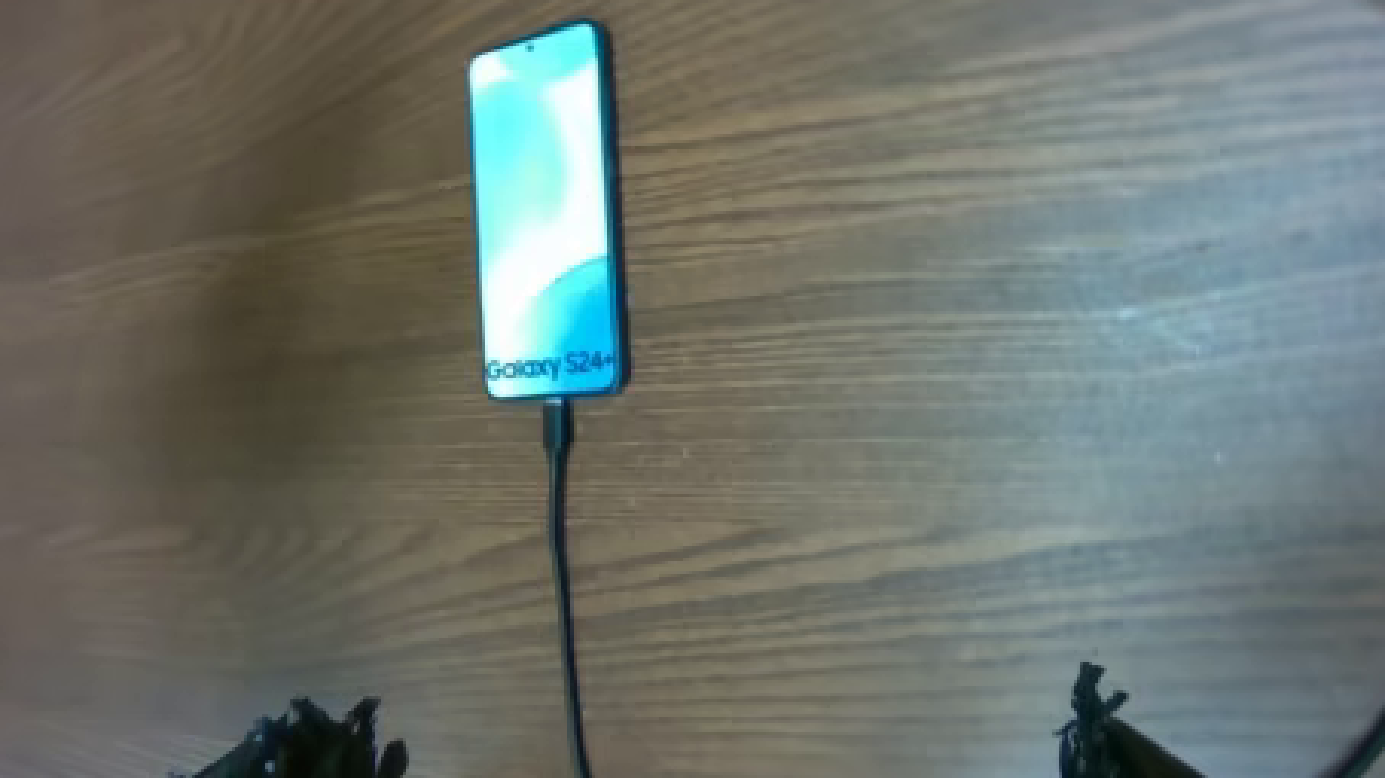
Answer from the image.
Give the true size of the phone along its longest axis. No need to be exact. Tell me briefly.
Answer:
close to 16 centimetres
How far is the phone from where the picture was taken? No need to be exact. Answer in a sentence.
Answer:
It's 43 centimetres away.
